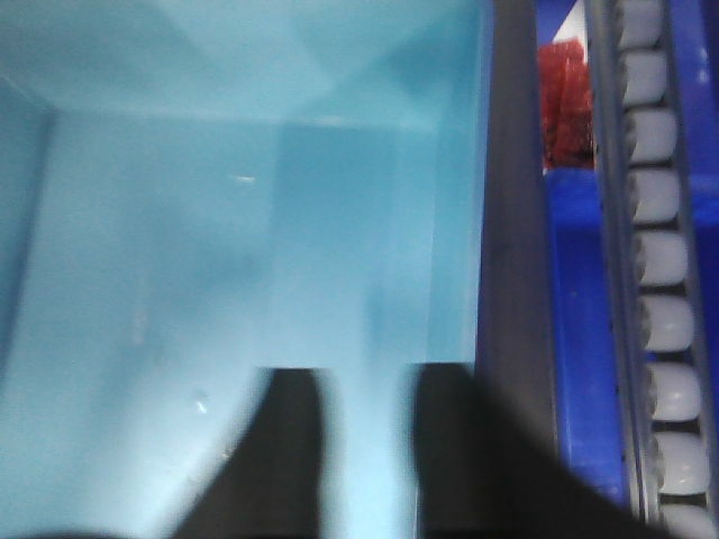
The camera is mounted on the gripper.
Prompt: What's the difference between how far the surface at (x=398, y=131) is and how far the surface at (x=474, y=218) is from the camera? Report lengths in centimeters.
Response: The surface at (x=398, y=131) sits 8.7 centimeters further back.

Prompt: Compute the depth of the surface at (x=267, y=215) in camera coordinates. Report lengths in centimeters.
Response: About 29.6 centimeters from the camera.

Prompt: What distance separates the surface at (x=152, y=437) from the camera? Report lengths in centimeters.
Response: Somewhere near 28.2 centimeters.

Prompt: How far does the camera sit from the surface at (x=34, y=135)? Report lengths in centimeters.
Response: Roughly 32.4 centimeters.

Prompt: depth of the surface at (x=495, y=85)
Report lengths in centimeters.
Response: Maybe 29.9 centimeters.

